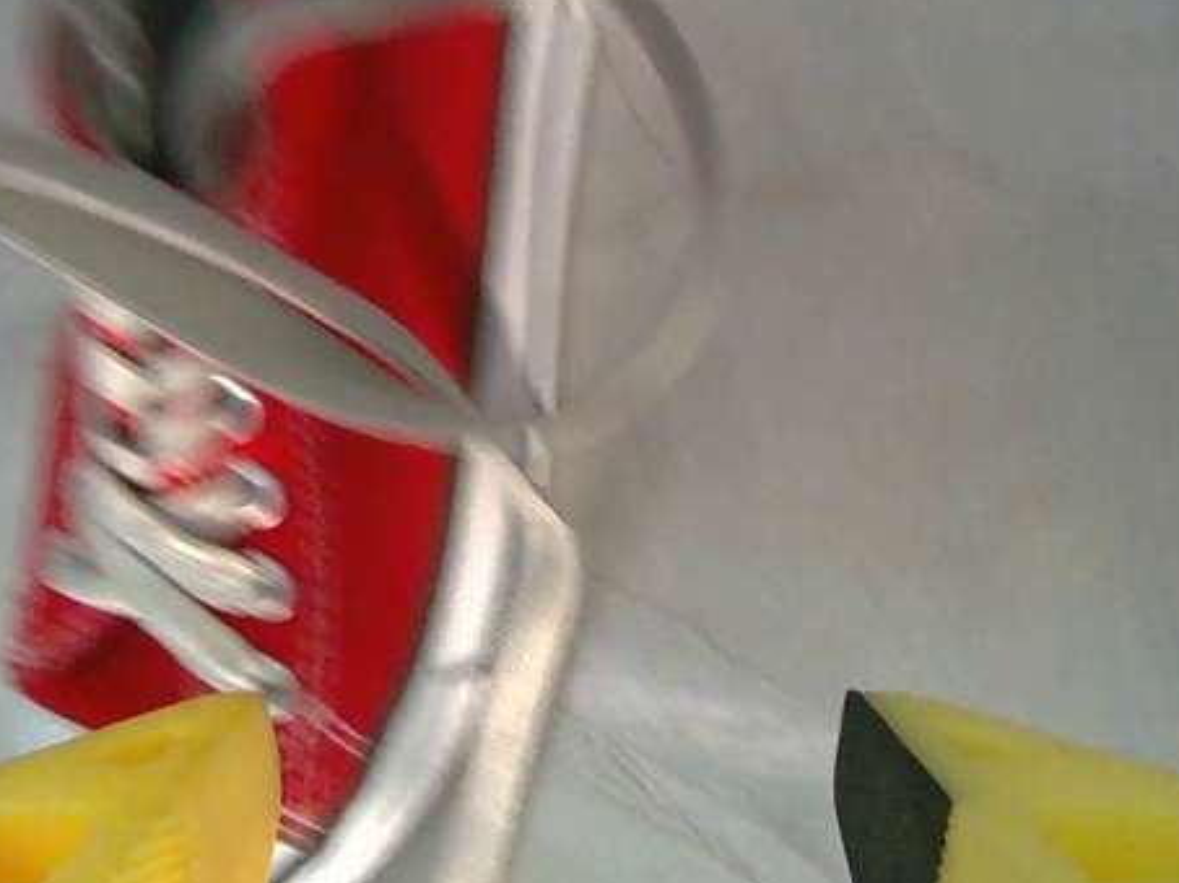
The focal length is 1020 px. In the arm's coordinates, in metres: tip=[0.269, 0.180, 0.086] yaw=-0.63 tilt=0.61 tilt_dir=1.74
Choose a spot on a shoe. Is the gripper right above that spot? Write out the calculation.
Shoe: pixel (406, 157)
Spot straight below the gripper: (767, 565)
Offset right in the picture ≈ -0.042 m
Offset up in the picture ≈ 0.062 m
Picture right, in the arm's axes = (cos(yaw), sin(yaw)) = (cos(-0.63), sin(-0.63)) = (0.808, -0.589)
Picture up, in the arm's axes = (-sin(yaw), cos(yaw)) = (0.589, 0.808)
Move = offset right × picture right + offset up × picture up = -0.042 × (0.808, -0.589) + 0.062 × (0.589, 0.808) = (0.003, 0.075) m
Target = tip + move = (0.269, 0.180) + (0.003, 0.075) = (0.272, 0.255) m
Length of the move = √(0.003² + 0.075²) = 0.075 m
Lined up (within 0.02 m)? 0.075 ≥ 0.02, so no
